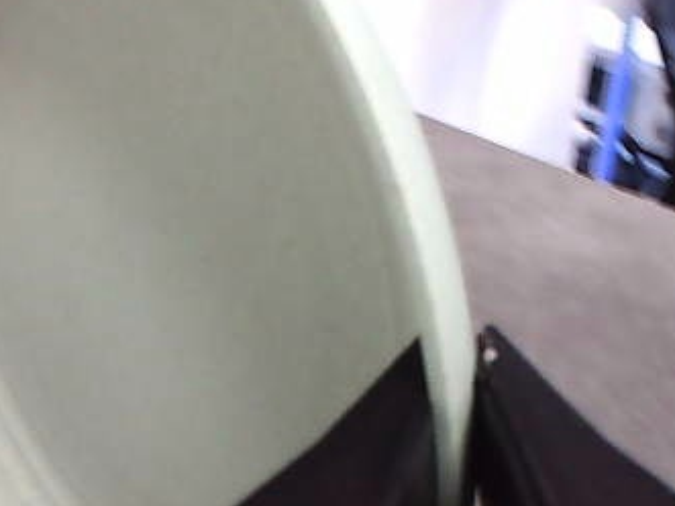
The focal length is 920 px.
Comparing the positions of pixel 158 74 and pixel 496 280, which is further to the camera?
pixel 496 280

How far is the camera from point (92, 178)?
0.184m

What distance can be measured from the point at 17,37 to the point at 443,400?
0.121m

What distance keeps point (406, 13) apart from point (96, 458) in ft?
3.136

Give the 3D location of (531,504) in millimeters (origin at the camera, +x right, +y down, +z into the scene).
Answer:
(18, 23, 86)

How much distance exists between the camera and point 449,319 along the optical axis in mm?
106

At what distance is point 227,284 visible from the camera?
16.8cm

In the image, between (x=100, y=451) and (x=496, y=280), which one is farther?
(x=496, y=280)

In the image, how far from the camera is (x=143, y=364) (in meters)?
0.188

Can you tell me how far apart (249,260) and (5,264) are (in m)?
0.071

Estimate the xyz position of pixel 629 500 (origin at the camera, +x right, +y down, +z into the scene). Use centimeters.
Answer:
(2.7, 2.3, 8.4)

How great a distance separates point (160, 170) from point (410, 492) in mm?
93

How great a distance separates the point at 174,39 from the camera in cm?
15.8

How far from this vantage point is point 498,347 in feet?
0.402

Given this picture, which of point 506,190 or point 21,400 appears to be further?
point 506,190

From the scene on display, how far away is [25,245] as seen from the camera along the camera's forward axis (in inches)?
7.97

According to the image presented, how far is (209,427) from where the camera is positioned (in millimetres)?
179

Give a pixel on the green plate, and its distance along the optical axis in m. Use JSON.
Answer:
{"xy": [98, 190], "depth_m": 0.183}
